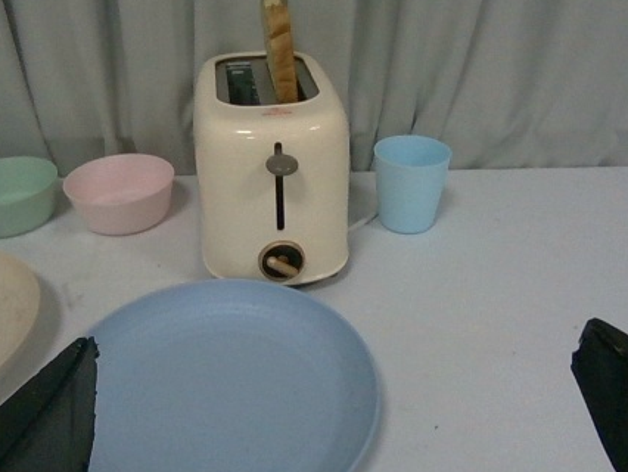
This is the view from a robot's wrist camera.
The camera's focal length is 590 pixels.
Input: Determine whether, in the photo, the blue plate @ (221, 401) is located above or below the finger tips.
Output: below
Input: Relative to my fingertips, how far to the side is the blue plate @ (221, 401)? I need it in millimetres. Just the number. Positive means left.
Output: 39
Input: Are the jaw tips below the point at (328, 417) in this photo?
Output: no
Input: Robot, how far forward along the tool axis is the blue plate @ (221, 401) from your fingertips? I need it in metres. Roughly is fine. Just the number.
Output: 0.22
